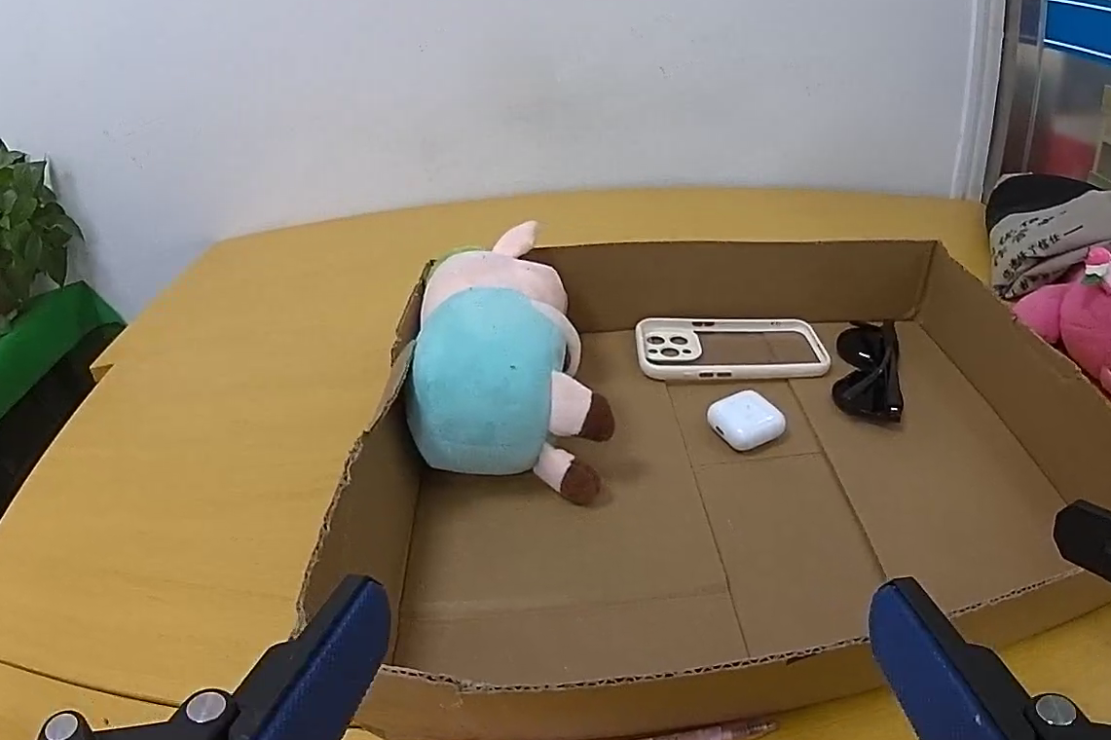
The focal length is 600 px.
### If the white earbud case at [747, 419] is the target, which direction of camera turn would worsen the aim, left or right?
Left.

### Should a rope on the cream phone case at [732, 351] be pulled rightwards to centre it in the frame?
No.

